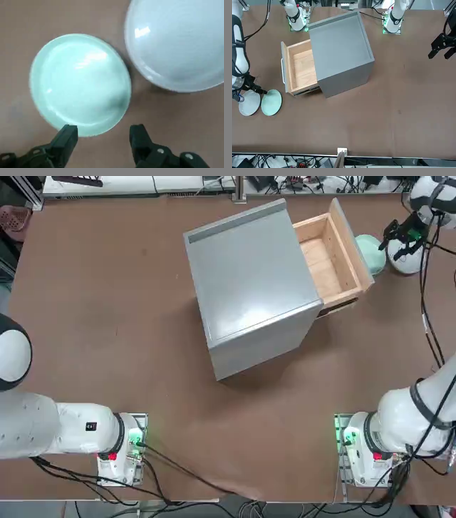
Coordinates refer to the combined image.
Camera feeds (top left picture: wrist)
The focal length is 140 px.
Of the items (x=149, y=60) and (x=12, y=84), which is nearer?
(x=149, y=60)

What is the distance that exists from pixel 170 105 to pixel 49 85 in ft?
0.755

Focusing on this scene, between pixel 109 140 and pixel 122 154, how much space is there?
0.041 m

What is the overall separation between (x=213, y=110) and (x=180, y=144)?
86 millimetres

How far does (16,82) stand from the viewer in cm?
27.7

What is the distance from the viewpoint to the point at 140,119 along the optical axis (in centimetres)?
25.2

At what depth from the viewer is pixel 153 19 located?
8.23 inches

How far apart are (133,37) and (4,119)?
331 millimetres

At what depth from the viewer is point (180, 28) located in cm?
20.6

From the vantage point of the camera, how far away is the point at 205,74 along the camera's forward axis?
0.211m

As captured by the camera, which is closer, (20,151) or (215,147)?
(215,147)

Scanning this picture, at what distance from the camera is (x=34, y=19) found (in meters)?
0.241

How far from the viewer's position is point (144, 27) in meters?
0.213

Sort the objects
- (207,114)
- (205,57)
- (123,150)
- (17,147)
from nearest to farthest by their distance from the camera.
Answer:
(205,57)
(207,114)
(123,150)
(17,147)

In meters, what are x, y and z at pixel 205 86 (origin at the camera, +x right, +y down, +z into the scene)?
(0.141, 0.002, 0.206)

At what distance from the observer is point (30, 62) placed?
262 mm

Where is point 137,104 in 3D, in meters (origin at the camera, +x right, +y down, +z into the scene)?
(0.045, 0.034, 0.246)
